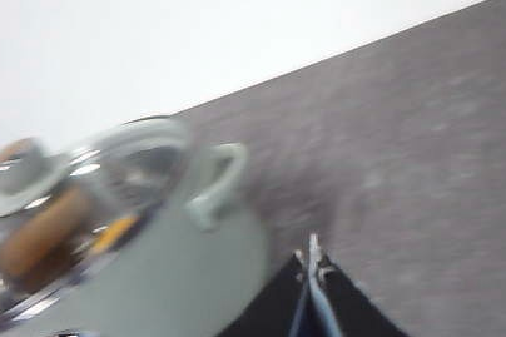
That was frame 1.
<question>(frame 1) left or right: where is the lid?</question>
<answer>Left.</answer>
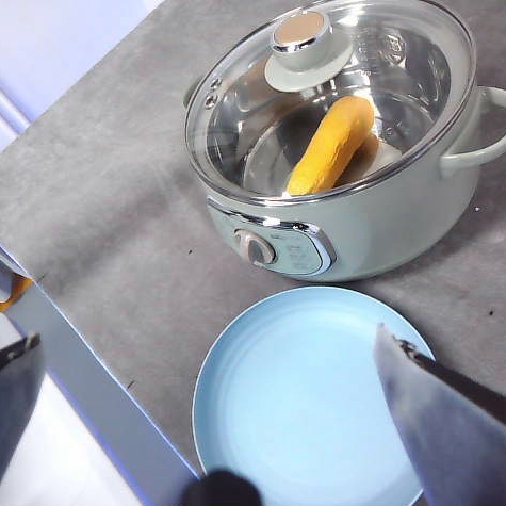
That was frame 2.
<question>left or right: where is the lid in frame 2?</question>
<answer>Right.</answer>
